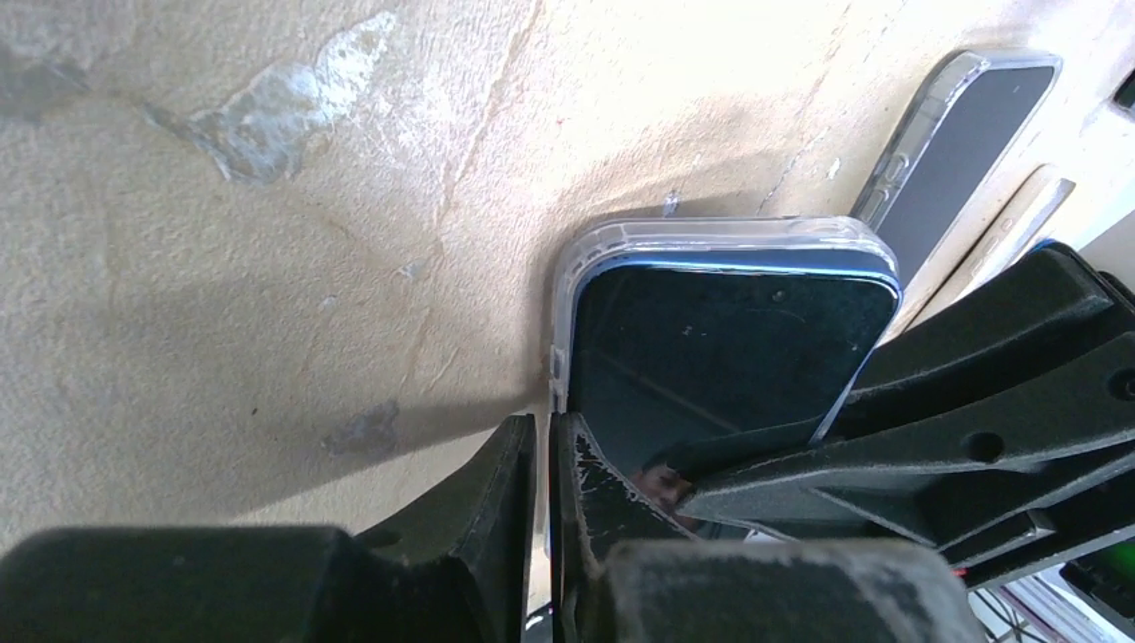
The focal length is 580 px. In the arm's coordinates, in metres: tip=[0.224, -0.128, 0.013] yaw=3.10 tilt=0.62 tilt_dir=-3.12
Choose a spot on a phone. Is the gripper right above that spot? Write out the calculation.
Phone: at (723, 315)
Going straight down, the gripper lands at: (528, 402)
Offset right in the picture: about 0.034 m
Offset up in the picture: about 0.036 m
Picture right, in the arm's axes = (cos(yaw), sin(yaw)) = (cos(3.10), sin(3.10)) = (-0.999, 0.042)
Picture up, in the arm's axes = (-sin(yaw), cos(yaw)) = (-0.042, -0.999)
Move = offset right * picture right + offset up * picture up = 0.034 * (-0.999, 0.042) + 0.036 * (-0.042, -0.999) = (-0.035, -0.035) m
New position = tip + move = (0.224, -0.128) + (-0.035, -0.035) = (0.189, -0.163) m
Length of the move = sqrt((-0.035)^2 + (-0.035)^2) = 0.049 m
Lined up (within 0.02 m)? 0.049 >= 0.02, so no
